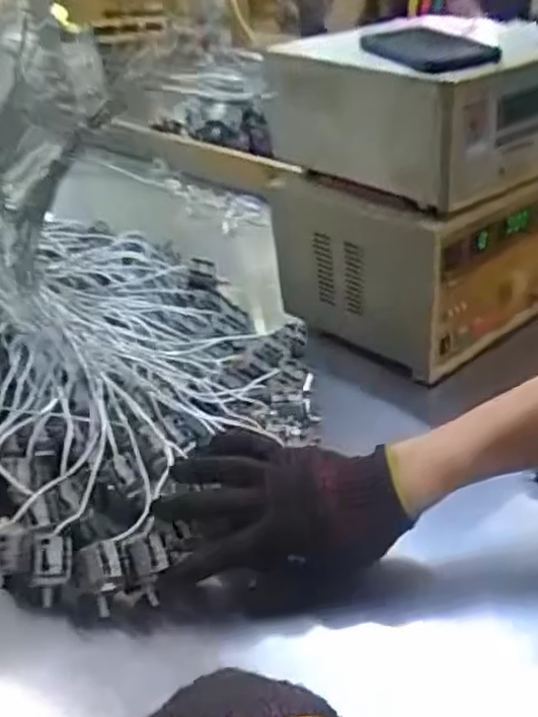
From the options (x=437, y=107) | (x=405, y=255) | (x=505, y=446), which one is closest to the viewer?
(x=505, y=446)

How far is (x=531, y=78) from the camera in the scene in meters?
0.70

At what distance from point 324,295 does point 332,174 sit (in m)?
0.13

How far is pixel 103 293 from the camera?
85.1 cm

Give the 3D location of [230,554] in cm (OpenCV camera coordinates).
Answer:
(-3.1, 15.8, 50.6)

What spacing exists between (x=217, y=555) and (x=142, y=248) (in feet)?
1.96

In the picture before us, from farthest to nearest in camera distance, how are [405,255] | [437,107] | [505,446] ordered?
[405,255] → [437,107] → [505,446]

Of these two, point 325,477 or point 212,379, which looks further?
point 212,379

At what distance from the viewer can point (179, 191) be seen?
4.627 ft

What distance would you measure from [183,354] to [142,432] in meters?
0.12

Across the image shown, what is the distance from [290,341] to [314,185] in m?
0.18

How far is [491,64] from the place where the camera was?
25.98 inches

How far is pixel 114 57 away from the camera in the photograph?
2356mm

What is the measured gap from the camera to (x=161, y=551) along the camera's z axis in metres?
0.50

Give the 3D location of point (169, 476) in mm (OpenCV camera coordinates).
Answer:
(-79, 102, 543)

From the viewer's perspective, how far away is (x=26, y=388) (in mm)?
722

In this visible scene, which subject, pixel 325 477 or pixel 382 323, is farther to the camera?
pixel 382 323

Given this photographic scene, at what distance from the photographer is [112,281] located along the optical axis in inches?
34.24

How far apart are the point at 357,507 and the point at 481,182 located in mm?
377

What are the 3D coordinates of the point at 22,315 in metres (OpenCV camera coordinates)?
(-0.234, -0.027, 0.711)

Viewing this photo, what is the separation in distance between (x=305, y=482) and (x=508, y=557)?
0.21 meters

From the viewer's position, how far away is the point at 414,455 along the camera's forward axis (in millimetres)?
480

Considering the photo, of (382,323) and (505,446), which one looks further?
(382,323)
